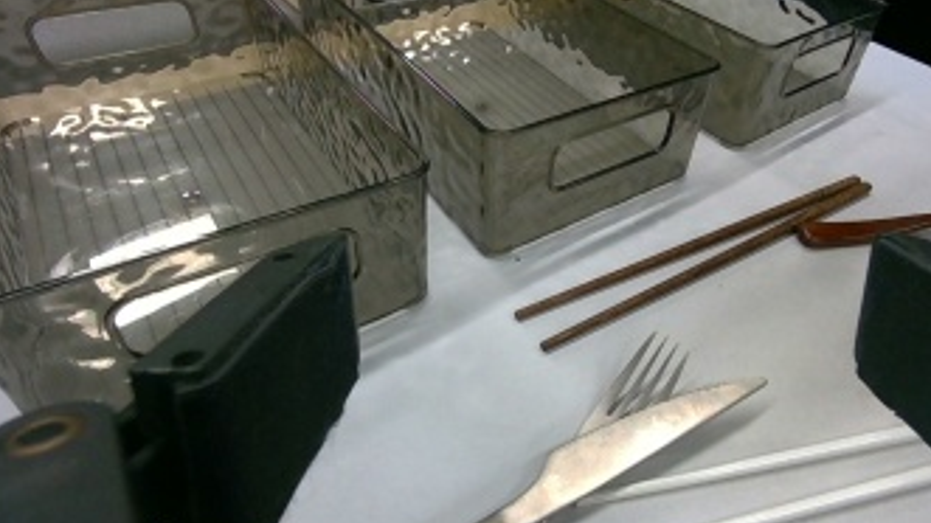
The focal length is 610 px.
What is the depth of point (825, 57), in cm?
42.0
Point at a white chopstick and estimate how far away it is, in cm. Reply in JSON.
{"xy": [926, 476], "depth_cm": 24.3}
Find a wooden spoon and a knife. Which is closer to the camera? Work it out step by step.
Wooden spoon: at (822, 234), depth ≈ 34.4 cm
Knife: at (614, 448), depth ≈ 22.9 cm
Comparison: 22.9 < 34.4
Closer to the camera: knife
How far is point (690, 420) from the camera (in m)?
0.239
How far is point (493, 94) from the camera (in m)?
0.436
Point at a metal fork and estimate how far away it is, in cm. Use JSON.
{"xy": [639, 389], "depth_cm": 26.1}
